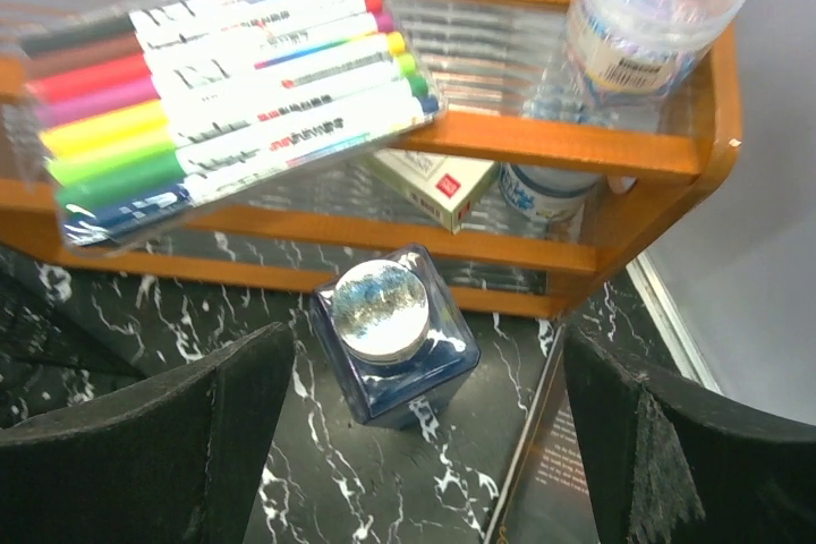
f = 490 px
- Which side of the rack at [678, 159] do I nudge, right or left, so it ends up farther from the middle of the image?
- Left.
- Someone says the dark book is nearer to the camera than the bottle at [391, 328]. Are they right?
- No.
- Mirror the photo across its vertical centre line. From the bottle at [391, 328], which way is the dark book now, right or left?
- Left.
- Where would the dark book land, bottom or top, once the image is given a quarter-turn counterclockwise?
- Top.
